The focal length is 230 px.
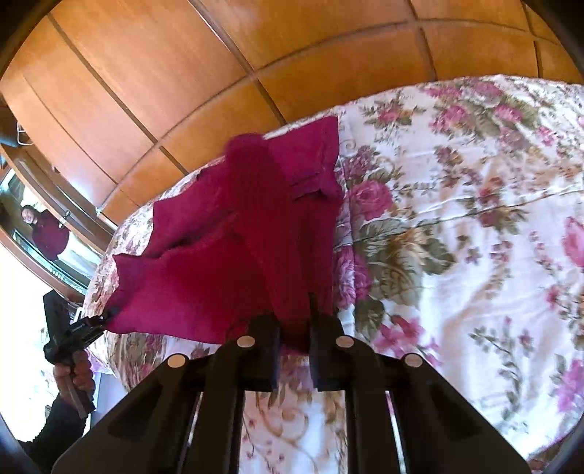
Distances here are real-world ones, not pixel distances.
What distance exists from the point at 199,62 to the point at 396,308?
58.3 cm

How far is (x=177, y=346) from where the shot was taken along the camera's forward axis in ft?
0.759

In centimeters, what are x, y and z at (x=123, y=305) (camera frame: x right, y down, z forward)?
(-25.6, 9.3, 26.1)

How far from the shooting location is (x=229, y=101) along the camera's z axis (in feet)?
1.464

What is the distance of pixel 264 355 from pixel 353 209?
6.82 inches

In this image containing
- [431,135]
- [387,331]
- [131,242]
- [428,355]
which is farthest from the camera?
[131,242]

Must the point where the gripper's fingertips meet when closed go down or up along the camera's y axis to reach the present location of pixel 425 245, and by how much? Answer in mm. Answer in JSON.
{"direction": "up", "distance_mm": 35}

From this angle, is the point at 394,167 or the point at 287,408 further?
the point at 394,167

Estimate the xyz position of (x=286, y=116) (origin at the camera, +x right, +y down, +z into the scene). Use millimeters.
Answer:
(-11, -303, 471)

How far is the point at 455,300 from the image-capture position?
0.121 meters

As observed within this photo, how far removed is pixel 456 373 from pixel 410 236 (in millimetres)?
113

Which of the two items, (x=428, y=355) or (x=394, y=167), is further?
(x=394, y=167)

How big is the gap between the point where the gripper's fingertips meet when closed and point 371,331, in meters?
0.063

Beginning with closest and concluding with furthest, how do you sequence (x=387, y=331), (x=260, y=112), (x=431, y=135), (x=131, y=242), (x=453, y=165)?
(x=387, y=331), (x=453, y=165), (x=431, y=135), (x=260, y=112), (x=131, y=242)

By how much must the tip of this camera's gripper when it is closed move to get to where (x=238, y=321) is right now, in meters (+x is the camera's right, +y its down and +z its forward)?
(-0.049, 0.034, 0.062)

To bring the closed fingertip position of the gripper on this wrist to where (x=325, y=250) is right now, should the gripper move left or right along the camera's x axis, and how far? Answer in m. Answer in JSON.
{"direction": "right", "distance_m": 0.028}

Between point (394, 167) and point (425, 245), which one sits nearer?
point (425, 245)

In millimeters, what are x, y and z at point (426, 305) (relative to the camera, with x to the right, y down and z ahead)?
(93, 42, 131)

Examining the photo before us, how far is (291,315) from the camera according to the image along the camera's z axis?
0.314 ft

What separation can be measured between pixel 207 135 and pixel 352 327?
59.0cm

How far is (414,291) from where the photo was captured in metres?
0.140

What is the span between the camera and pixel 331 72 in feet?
1.197

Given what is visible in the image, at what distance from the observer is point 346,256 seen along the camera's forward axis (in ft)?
0.612

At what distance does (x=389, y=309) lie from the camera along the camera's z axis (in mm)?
144

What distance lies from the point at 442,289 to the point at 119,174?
3.294 ft

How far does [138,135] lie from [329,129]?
615mm

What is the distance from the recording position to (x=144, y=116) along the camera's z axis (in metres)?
0.469
